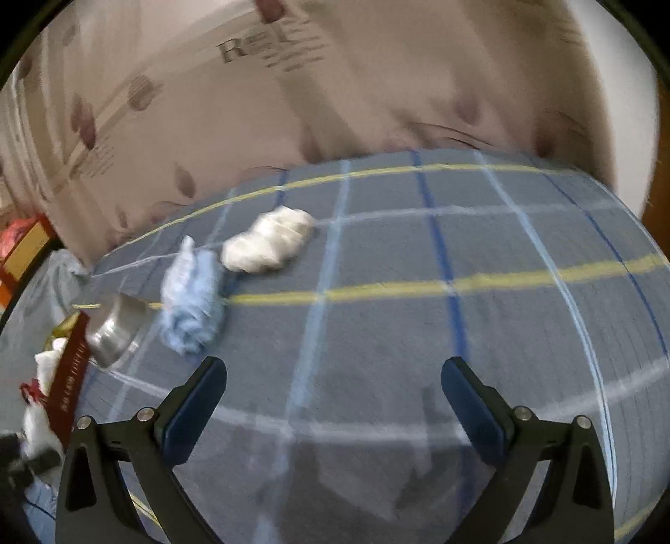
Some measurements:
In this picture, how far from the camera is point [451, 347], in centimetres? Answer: 15 cm
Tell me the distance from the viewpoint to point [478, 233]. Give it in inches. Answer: 8 in
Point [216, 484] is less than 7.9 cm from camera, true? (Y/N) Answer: N
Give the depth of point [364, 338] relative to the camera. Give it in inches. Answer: 7 in
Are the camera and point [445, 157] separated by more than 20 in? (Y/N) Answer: N
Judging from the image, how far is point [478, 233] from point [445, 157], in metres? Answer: 0.18 m
